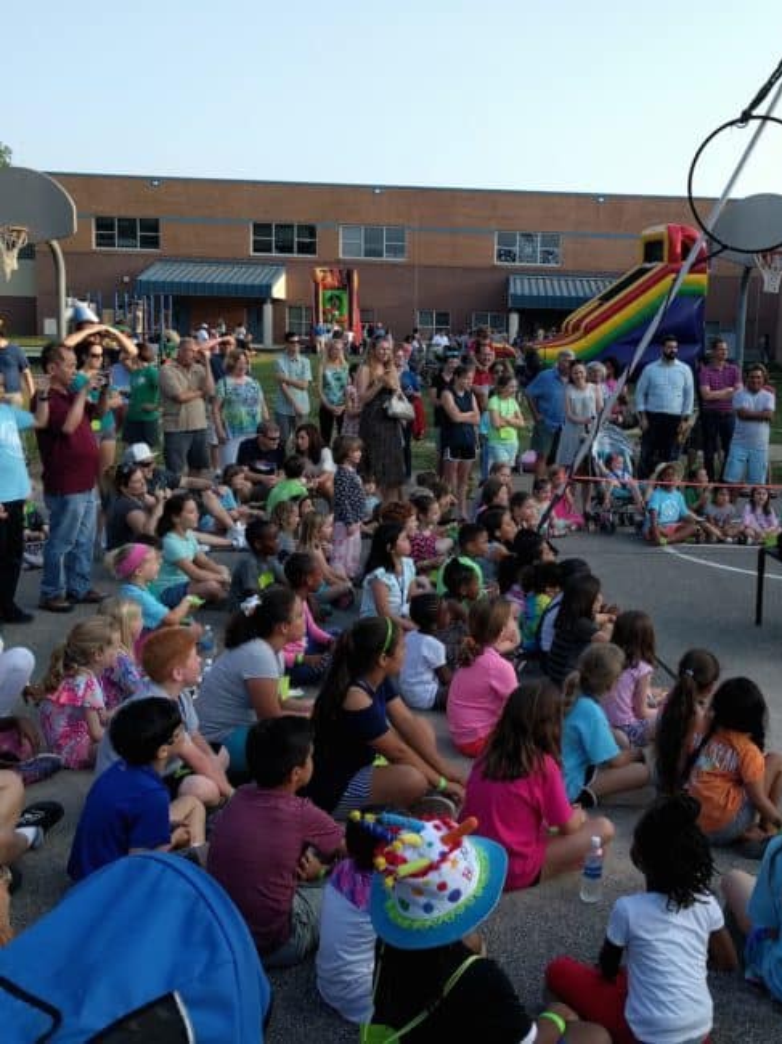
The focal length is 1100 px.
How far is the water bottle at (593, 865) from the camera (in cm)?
426.0
